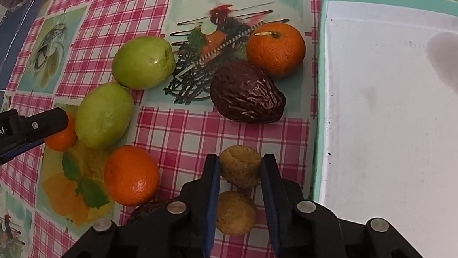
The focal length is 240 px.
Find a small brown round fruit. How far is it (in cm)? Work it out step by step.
Position in the image: (240, 170)
Edges: (237, 187), (241, 145)
Span in pixels = √((241 − 237)² + (187 − 145)²) = 42 px
Real span ≈ 2.3 cm
Depth = focal length × real span ÷ span in pixels = 240 × 2.3 ÷ 42 = 13.1 cm
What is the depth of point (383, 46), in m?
0.14
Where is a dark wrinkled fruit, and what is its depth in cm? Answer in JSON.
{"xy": [247, 92], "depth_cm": 12.6}
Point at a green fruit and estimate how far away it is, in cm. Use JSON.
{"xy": [103, 113], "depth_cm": 14.0}
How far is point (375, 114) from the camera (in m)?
0.13
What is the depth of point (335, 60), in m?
0.15
